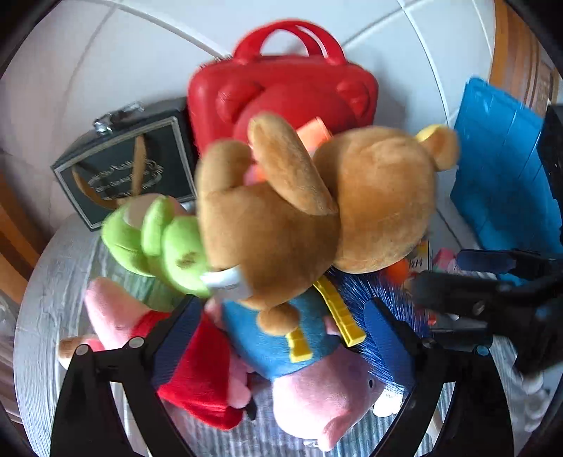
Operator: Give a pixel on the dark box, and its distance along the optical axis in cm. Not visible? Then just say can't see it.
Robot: (x=123, y=168), 26.8 centimeters
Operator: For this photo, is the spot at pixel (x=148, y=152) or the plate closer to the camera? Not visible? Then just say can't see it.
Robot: can't see it
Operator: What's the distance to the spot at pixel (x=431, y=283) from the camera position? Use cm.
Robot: 8.2 centimeters
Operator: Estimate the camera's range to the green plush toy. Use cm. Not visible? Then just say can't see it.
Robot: 17.4 centimeters
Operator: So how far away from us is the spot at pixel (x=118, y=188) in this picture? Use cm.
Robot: 28.8 centimeters
